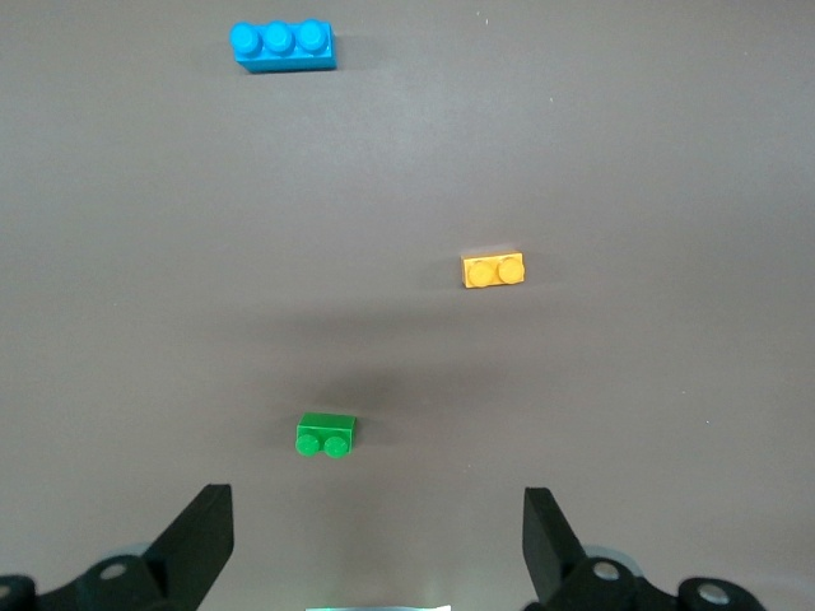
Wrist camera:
Looking through the camera, the blue three-stud brick located at (283, 45) is about 0.466 m away.
The physical width of the green two-stud brick located at (327, 434) comes out to 0.047 m.
The yellow block sits 0.523 m from the camera.
Taking its longest dimension, the green two-stud brick located at (327, 434) measures about 0.066 m.
